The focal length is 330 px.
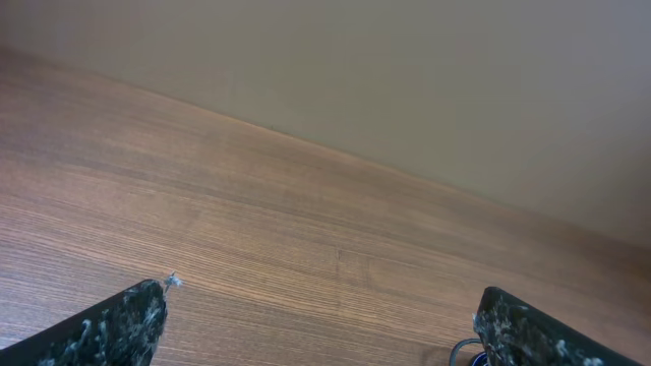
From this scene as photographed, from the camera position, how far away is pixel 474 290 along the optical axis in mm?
414

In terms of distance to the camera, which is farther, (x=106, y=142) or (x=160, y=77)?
(x=160, y=77)

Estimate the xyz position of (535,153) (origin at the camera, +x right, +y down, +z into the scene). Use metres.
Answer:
(0.411, -0.061, 0.642)

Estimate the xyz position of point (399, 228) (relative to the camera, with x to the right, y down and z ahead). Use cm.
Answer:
(10.5, 6.4, 47.7)

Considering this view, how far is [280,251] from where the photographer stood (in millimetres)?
357

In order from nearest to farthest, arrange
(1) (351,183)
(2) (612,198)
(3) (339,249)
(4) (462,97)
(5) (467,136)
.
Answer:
(3) (339,249), (1) (351,183), (4) (462,97), (5) (467,136), (2) (612,198)

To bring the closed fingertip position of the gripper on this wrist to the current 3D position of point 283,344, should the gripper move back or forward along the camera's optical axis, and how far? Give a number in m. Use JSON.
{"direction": "forward", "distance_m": 0.173}

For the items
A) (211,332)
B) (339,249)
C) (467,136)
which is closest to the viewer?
(211,332)

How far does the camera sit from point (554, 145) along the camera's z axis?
24.98 inches

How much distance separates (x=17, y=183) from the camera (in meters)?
0.313

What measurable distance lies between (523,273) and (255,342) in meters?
0.414

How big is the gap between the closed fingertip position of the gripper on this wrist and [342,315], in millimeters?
235

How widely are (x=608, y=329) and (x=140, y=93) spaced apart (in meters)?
0.791

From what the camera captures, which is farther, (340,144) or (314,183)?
(340,144)

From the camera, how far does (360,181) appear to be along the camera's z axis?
56.2 centimetres

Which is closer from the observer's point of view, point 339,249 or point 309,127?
point 339,249

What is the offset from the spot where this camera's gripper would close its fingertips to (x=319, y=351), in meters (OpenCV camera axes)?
(-0.004, 0.106, 0.179)

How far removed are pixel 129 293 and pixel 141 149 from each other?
402 mm

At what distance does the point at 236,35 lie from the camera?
0.538 meters

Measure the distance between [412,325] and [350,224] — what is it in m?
0.154

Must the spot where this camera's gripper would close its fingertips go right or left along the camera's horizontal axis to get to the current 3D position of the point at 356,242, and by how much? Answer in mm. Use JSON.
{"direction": "right", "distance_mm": 39}

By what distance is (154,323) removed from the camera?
9.0 cm

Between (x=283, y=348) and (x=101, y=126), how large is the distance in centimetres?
38.3

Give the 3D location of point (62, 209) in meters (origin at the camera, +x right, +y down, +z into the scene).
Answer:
(-0.246, 0.024, 0.305)

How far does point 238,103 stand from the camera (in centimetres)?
59.7

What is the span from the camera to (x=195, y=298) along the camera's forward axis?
0.276 metres

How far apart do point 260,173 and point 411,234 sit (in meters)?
0.234
